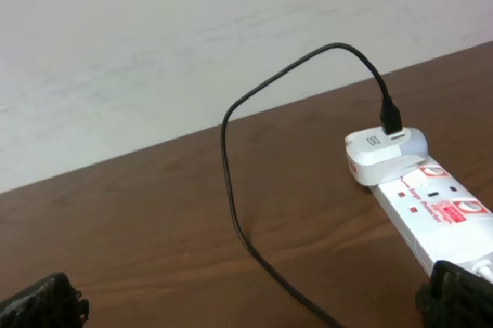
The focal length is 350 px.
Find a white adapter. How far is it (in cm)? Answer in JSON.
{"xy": [383, 155], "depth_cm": 31.7}
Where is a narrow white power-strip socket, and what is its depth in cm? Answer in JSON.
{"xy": [453, 231], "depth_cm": 25.8}
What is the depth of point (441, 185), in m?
0.302
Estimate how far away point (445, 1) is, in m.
0.534
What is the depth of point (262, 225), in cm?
36.3
